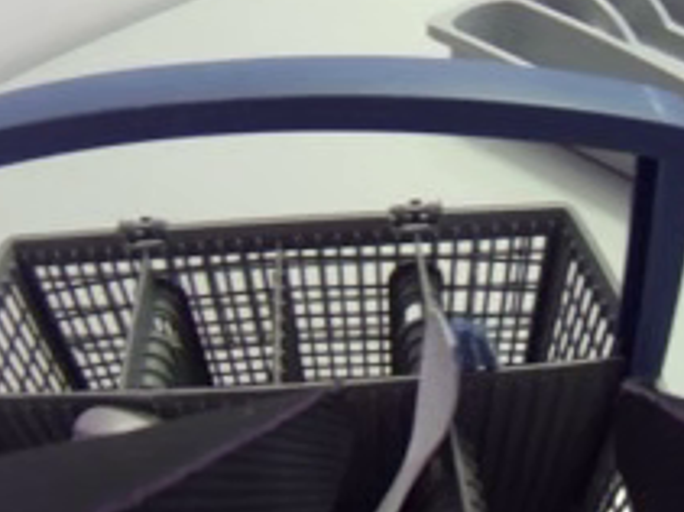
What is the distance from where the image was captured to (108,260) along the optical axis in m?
0.27

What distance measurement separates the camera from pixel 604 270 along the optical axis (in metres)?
0.23

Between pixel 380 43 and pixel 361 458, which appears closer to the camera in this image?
pixel 361 458

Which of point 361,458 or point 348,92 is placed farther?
point 361,458

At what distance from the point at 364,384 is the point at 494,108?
0.10 meters

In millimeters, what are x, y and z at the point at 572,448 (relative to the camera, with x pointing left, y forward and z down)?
(-74, 228, 65)

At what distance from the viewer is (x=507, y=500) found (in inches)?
9.89

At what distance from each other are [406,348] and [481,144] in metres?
0.27

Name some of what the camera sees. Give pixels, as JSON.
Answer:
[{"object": "basket", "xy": [290, 306]}]

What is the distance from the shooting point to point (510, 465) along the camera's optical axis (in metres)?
0.23

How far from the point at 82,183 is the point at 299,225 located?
0.28 m

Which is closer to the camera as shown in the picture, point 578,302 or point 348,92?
point 348,92

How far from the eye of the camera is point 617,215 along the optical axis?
0.43 meters

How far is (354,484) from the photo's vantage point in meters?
0.24

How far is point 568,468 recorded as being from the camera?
0.24 meters

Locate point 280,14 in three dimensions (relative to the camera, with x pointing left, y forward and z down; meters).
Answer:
(0.062, 0.658, -0.222)

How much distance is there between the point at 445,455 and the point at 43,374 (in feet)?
0.56

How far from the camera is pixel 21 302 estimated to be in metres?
0.27
